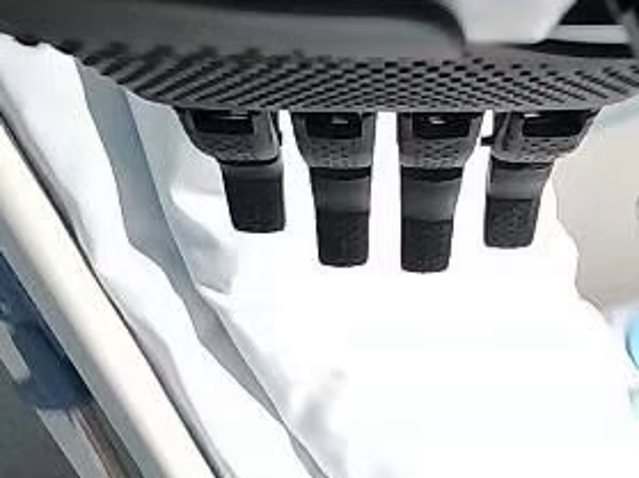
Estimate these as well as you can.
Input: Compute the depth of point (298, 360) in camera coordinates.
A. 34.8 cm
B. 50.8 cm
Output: A
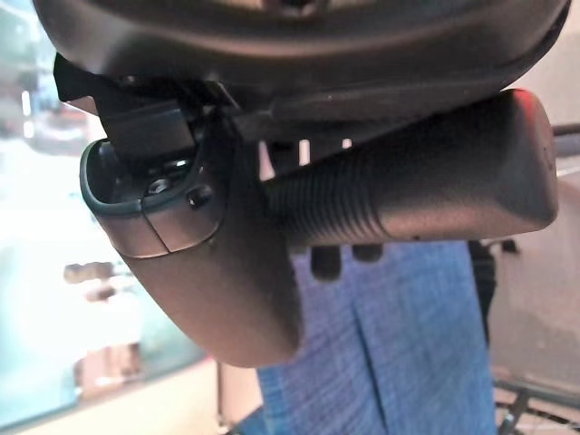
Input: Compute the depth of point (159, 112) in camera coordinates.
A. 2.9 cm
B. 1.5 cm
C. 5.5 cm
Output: C
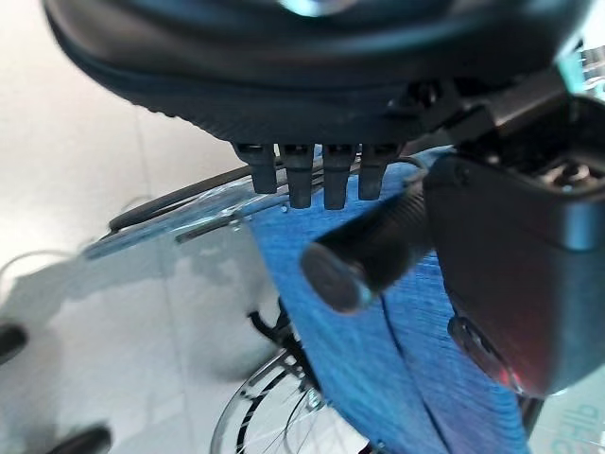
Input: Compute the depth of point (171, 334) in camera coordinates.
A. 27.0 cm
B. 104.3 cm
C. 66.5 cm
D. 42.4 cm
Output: C
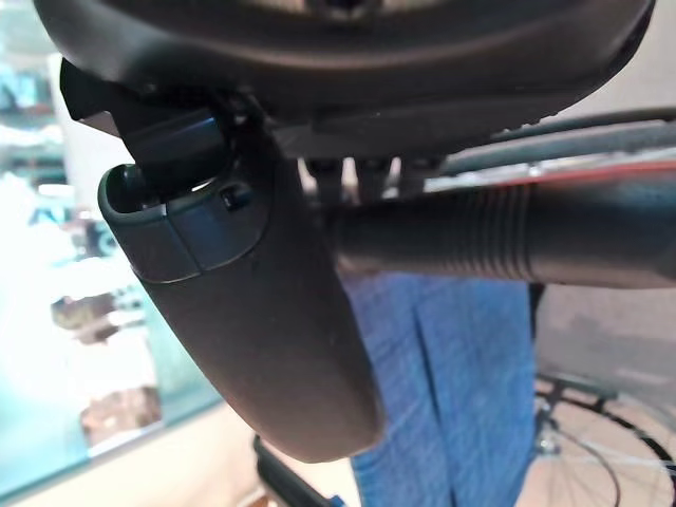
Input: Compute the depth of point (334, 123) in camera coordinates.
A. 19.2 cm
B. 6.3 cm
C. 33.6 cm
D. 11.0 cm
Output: B
